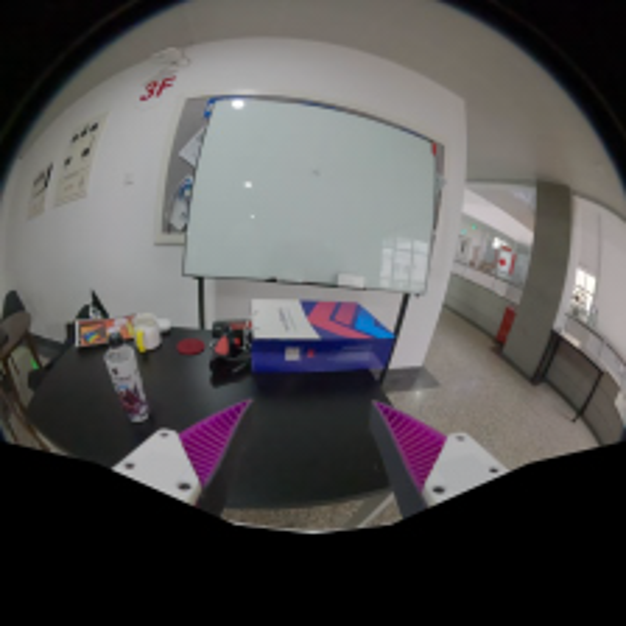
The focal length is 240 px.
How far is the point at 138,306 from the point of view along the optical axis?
1.372 m

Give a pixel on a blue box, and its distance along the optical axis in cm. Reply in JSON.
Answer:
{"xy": [314, 356], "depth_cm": 65.8}

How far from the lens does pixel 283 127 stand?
87.7 centimetres

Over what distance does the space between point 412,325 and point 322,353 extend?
148.3cm

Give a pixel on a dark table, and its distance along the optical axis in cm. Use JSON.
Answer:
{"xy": [292, 442], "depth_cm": 42.5}

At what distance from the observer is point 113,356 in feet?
1.025

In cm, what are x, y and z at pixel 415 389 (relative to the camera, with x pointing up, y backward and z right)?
(-67.0, -191.1, 87.7)

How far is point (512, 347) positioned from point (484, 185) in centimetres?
258.3

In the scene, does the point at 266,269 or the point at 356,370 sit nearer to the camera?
the point at 356,370

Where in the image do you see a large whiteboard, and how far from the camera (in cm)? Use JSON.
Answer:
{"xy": [308, 191], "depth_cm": 98.2}

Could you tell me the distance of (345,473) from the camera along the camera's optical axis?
14.46 inches

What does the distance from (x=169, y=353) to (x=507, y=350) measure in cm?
383.0

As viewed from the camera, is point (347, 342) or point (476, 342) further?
point (476, 342)

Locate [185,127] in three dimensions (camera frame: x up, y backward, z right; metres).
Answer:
(1.138, -0.996, -0.785)

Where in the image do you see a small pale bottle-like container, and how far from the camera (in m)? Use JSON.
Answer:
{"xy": [127, 381], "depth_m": 0.328}

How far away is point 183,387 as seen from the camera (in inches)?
19.85

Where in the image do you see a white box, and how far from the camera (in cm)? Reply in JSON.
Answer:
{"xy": [292, 317], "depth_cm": 77.4}

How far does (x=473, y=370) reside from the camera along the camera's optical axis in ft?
7.628

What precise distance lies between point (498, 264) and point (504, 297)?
707 mm

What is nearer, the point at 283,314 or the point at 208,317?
the point at 283,314

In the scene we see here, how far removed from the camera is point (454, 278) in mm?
4367

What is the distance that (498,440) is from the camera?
1.293 metres
